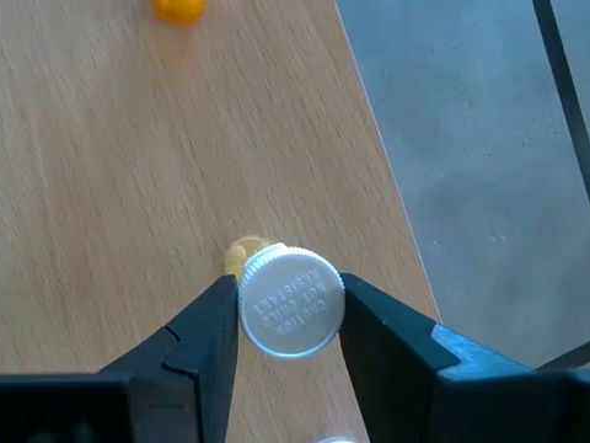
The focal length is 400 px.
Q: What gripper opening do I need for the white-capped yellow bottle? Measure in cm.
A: 2.6 centimetres
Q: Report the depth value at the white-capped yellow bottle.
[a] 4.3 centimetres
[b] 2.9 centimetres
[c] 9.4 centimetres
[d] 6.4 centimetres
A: [c] 9.4 centimetres
